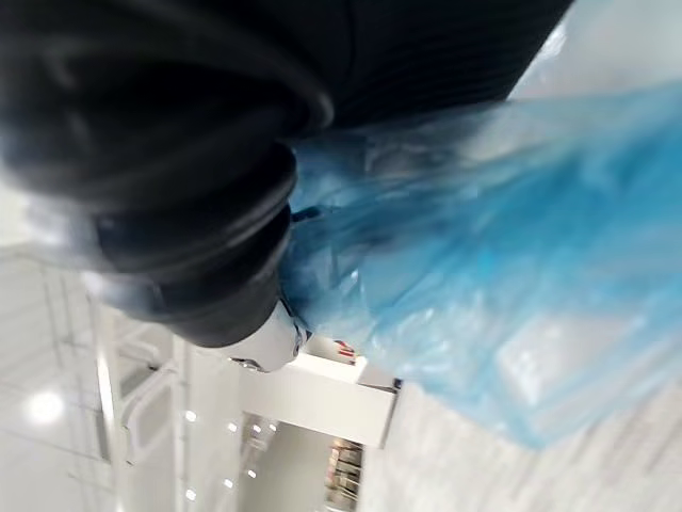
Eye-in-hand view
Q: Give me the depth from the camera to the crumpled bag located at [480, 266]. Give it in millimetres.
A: 115
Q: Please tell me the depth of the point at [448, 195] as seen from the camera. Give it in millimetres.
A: 112
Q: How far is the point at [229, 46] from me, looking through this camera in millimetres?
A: 51
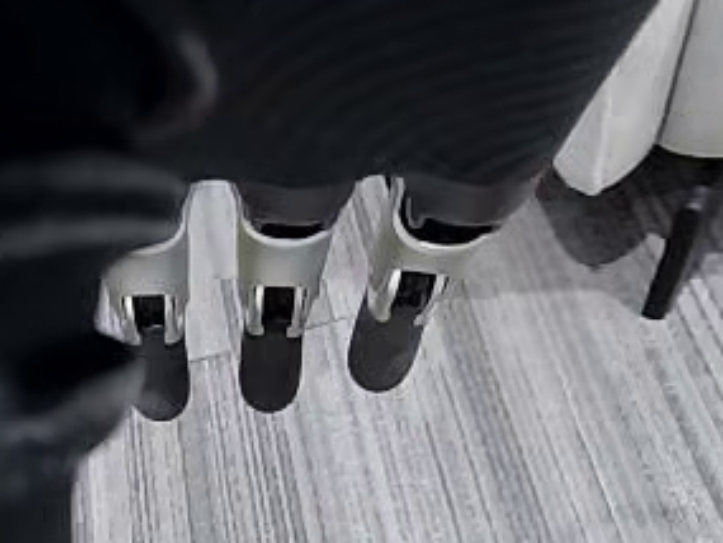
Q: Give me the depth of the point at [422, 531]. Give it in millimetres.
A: 595
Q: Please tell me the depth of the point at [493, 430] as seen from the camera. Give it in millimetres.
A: 640
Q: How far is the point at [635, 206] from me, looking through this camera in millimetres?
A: 745
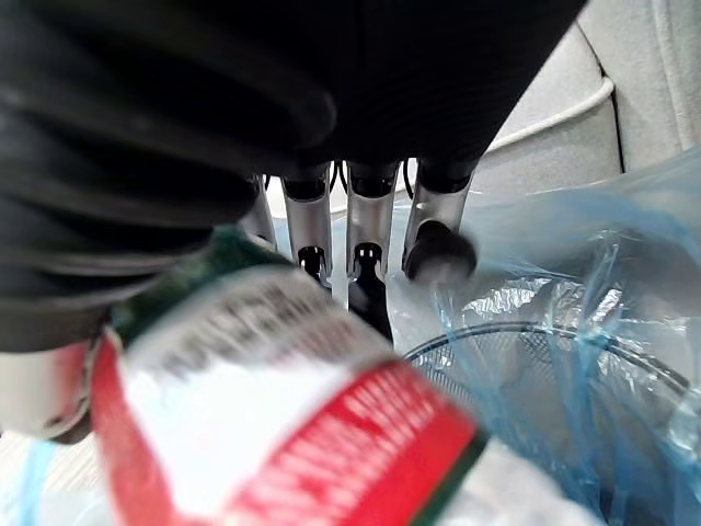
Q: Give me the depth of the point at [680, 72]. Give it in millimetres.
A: 221
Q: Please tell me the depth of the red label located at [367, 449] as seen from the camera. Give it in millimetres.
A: 56
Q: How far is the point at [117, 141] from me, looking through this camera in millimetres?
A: 46
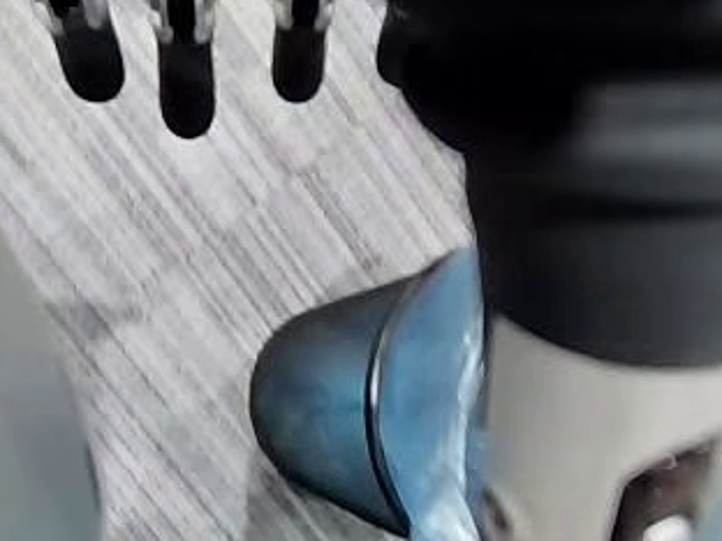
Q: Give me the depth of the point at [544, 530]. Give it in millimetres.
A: 79
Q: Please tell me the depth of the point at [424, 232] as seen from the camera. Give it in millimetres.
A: 746
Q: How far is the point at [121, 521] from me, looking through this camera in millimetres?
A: 545
